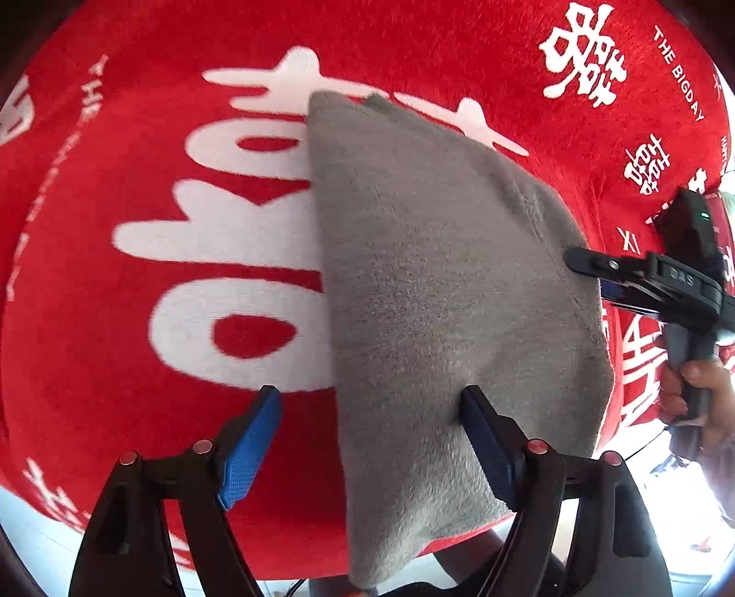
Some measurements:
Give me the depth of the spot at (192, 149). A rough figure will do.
about 17 cm

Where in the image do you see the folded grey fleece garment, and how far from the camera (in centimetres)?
(437, 285), 14 cm

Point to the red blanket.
(138, 345)

